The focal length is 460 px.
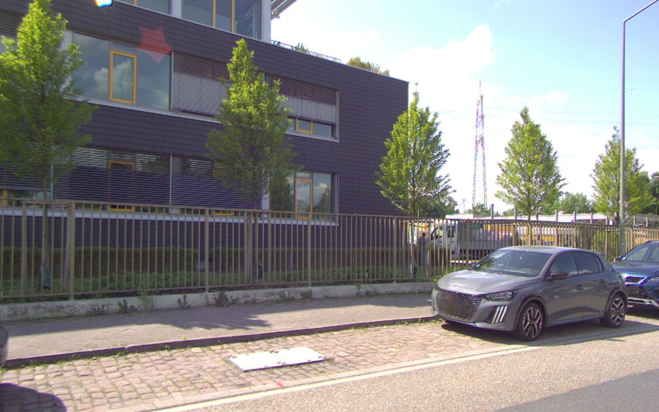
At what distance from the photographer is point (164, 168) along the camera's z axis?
665 inches

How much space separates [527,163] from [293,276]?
9.68 metres

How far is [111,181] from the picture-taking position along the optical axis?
15675 millimetres

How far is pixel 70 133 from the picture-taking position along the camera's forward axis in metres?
9.13

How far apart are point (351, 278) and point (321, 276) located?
0.79 metres

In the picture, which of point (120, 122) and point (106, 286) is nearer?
point (106, 286)

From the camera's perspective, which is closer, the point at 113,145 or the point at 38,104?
the point at 38,104

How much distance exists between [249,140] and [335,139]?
11.0 meters

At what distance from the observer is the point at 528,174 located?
16195 millimetres

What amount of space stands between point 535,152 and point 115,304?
14.0m

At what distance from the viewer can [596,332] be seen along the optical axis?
7.88m

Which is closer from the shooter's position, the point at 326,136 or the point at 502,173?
the point at 502,173

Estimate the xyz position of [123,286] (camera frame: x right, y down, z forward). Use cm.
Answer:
(-388, 145, 824)

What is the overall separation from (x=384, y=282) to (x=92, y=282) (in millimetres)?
6736

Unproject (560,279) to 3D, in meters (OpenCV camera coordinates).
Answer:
(3.88, 1.21, 8.06)

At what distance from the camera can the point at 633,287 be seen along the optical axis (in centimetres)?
1025

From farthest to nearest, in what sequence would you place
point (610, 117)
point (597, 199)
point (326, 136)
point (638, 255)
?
point (326, 136)
point (597, 199)
point (610, 117)
point (638, 255)

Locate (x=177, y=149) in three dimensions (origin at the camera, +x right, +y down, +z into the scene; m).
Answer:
(-5.89, -2.10, 17.27)

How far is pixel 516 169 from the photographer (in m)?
16.3

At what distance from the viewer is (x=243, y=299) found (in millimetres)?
9142

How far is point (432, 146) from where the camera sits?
1412 cm

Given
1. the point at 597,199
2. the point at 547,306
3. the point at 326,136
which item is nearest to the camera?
the point at 547,306

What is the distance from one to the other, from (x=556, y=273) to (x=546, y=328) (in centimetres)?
101
